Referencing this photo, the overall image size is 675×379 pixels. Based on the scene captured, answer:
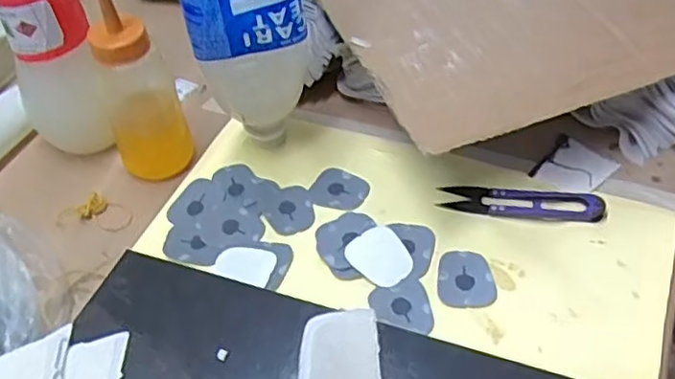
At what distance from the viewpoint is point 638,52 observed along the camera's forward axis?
422 millimetres

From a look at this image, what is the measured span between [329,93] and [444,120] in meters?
0.132

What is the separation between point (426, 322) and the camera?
37.3 cm

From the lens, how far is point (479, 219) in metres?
0.419

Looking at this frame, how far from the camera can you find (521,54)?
42.5cm

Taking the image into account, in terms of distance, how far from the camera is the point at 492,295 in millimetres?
380

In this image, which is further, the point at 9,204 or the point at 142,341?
the point at 9,204

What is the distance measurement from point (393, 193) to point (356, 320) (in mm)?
116

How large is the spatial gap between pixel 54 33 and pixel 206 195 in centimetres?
14.1

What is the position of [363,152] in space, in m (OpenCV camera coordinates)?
(0.019, -0.026, 0.466)

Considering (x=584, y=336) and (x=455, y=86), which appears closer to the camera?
(x=584, y=336)

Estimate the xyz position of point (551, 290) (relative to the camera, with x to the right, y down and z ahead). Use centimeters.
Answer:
(12.4, 5.9, 38.1)

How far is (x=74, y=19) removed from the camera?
42.5 cm

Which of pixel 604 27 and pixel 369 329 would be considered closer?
pixel 369 329

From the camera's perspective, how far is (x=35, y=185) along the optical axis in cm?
46.7

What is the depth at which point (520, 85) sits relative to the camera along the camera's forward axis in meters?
0.407

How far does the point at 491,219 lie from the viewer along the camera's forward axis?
41.9cm

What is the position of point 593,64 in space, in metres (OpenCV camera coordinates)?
(0.162, -0.079, 0.415)

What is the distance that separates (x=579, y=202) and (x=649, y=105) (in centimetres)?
8.8

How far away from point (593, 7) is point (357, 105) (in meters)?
0.179

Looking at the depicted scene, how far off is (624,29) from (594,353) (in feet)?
0.716

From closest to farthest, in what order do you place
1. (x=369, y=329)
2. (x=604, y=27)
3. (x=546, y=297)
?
(x=369, y=329) < (x=546, y=297) < (x=604, y=27)

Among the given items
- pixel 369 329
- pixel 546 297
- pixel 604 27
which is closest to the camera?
pixel 369 329
